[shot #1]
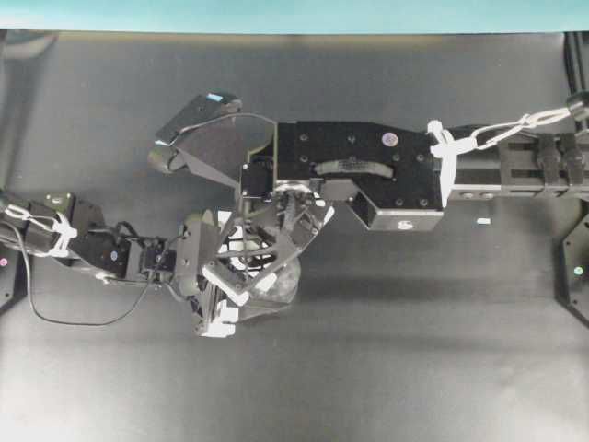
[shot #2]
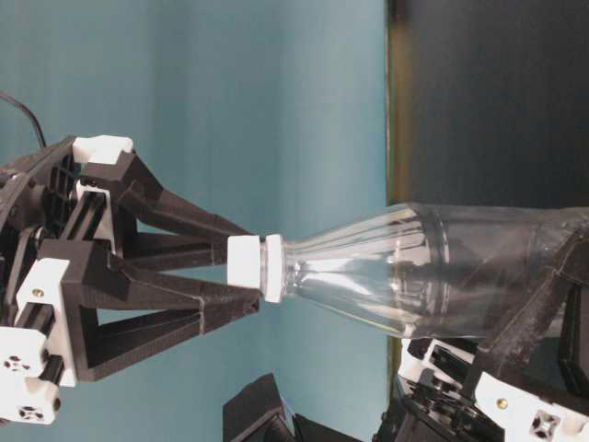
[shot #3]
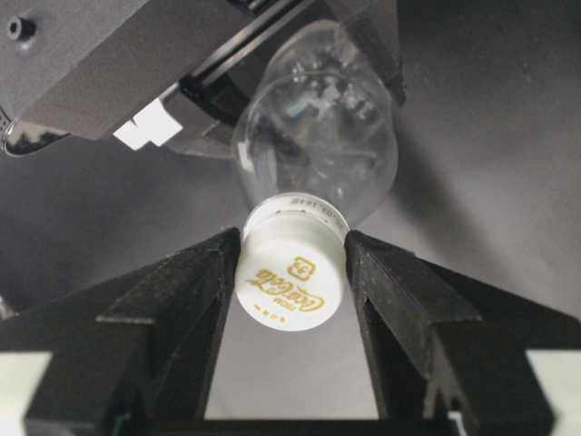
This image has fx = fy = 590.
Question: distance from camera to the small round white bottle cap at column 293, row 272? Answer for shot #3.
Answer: 0.151 metres.

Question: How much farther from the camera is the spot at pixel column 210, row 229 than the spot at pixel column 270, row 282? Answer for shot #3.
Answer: 0.237 metres.

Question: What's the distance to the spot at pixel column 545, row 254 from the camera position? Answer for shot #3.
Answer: 0.367 metres.

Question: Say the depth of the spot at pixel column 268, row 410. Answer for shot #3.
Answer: 0.469 metres.

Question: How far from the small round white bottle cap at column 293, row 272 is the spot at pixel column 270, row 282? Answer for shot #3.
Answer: 0.007 metres.

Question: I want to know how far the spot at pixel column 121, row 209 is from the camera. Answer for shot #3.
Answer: 0.392 metres.

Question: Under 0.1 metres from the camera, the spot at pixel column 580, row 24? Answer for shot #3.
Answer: No.

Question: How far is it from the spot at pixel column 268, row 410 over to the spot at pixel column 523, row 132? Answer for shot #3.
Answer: 0.284 metres.

